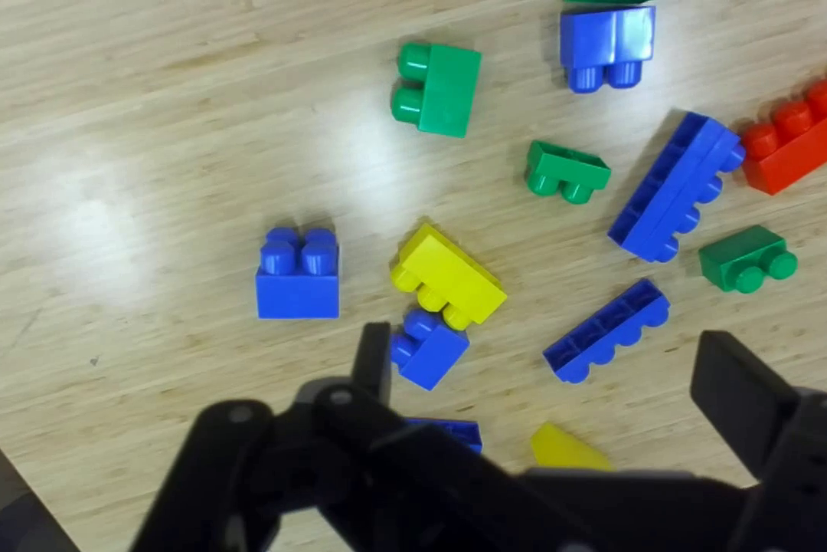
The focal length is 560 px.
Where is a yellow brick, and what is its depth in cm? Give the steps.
Position in the image: (449, 277)
Edges: (402, 243), (486, 319)
Apparent span = sqrt((486 - 402)^2 + (319 - 243)^2) = 113 px
Actual span ≈ 10.3 cm
Distance = focal length * actual span / apparent span = 560 * 10.3 / 113 = 51.0 cm
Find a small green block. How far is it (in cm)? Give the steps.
Position in the image: (568, 170)
Edges: (526, 164), (605, 186)
Apparent span = sqrt((605 - 526)^2 + (186 - 164)^2) = 82 px
Actual span ≈ 6.8 cm
Distance = focal length * actual span / apparent span = 560 * 6.8 / 82 = 46.4 cm
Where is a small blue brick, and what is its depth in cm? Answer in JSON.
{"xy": [430, 353], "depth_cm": 52.1}
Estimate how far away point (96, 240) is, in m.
0.467
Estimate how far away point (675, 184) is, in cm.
48.3
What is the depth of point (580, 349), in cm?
55.1
